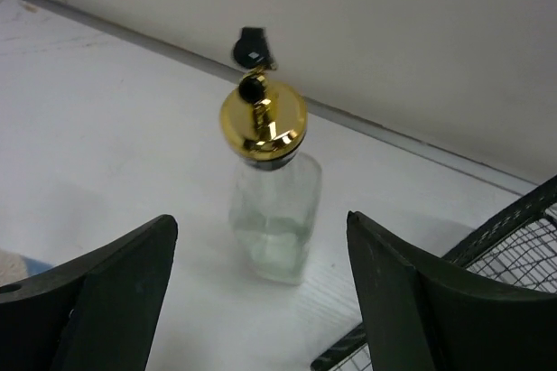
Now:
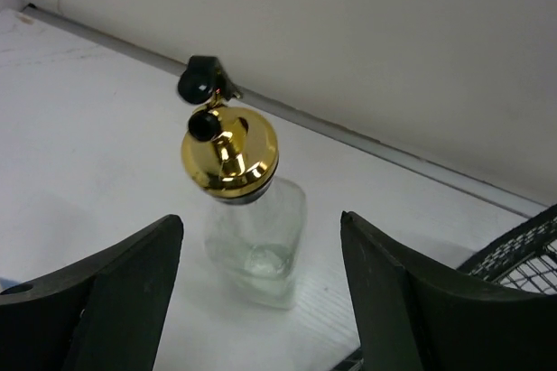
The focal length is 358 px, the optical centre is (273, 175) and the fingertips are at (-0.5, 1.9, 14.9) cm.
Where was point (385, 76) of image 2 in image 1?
[389, 62]
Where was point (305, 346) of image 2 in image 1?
[313, 319]
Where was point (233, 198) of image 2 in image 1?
[263, 161]
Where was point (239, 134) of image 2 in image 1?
[274, 104]
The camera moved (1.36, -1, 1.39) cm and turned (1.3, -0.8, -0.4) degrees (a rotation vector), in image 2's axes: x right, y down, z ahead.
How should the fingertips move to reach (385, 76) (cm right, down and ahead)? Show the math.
Match in image 1: (389, 62)
Lens distortion: small
With the camera's turn undone = (389, 62) rotated by (-1.3, 0.8, 0.4) degrees = (394, 71)
Parallax in x = 394 - 385 = 9 px, too small to triangulate
Depth by eye ≈ 35.2 cm
Right of the camera = (x - centre x) × depth / focal length = (385 - 273) × 35.2 / 358 = 11.0 cm
Down from the camera = (y - centre y) × depth / focal length = (76 - 175) × 35.2 / 358 = -9.7 cm
Offset = (right, down, depth) - fingertips = (11.0, -9.7, 35.2) - (-0.5, 1.9, 14.9) = (11.5, -11.6, 20.3) cm
Between the fingers? no
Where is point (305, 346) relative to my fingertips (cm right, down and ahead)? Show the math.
Match in image 1: (313, 319)
Lens distortion: small
With the camera's turn undone = (313, 319) rotated by (-1.3, 0.8, 0.4) degrees = (317, 329)
Parallax in y = 329 - 346 = -17 px
Pixels from centre = 329 - 175 = 154 px
Depth = (focal length × move down - pixels from centre × move ahead) / parallax = (358 × (-1) - 154 × 1.39) / (-17) = (-358 - 214.06) / (-17) = -572.06 / (-17) = 33.7 cm
Right of the camera ≈ 3.0 cm
Down from the camera ≈ 16.2 cm
Offset = (right, down, depth) - fingertips = (3.0, 16.2, 33.7) - (-0.5, 1.9, 14.9) = (3.5, 14.3, 18.8) cm
Between the fingers? no
